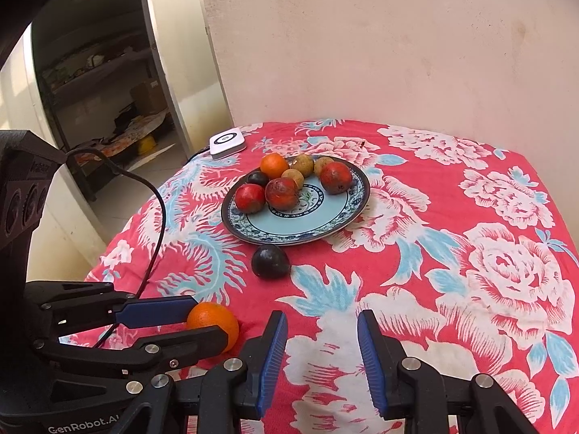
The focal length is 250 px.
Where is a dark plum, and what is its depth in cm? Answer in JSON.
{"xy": [271, 261], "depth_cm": 17.3}
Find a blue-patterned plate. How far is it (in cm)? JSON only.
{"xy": [344, 212], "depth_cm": 22.5}
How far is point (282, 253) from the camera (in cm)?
17.8
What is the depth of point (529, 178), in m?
0.254
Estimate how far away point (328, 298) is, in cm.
17.2
